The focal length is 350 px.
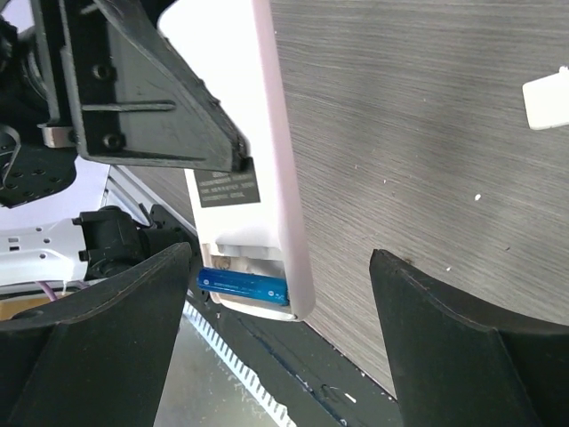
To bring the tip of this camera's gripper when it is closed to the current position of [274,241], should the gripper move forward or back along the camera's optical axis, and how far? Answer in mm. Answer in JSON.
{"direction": "back", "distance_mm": 19}

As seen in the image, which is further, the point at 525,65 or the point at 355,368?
the point at 355,368

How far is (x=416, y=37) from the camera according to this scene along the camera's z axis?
0.31m

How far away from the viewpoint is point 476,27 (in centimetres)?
27.5

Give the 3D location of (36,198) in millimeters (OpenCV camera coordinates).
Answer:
(-193, -11, 267)

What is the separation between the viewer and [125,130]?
0.15m

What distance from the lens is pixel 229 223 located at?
0.14 m

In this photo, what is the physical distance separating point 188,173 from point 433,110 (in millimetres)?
233

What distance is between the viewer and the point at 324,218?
1.203 feet

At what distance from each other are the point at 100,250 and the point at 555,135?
447mm

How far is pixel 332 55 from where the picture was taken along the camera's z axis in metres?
0.37

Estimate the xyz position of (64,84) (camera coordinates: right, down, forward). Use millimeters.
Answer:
(-98, -57, 152)

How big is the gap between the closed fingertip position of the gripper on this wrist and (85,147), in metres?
0.10

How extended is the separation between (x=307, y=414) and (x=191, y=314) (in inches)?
8.93

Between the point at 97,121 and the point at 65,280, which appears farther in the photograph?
the point at 65,280

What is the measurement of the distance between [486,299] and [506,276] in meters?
0.02

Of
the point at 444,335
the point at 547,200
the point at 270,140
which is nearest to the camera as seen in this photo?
the point at 444,335

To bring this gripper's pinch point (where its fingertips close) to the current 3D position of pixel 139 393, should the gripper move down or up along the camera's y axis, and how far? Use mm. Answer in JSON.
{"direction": "down", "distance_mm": 34}

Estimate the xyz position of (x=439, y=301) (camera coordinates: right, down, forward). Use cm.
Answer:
(3.9, 2.2, 8.9)

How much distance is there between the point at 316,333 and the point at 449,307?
30.2cm

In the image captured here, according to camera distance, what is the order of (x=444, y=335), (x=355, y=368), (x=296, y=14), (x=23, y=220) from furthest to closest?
(x=23, y=220)
(x=296, y=14)
(x=355, y=368)
(x=444, y=335)

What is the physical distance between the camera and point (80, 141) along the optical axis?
0.504ft

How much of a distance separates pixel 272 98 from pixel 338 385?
0.32 metres

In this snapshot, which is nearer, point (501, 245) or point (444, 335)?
point (444, 335)

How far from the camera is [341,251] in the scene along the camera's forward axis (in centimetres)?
35.0

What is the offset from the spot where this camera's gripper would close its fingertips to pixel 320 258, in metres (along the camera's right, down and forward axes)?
(0.039, 0.030, 0.218)

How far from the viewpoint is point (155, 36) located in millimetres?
136
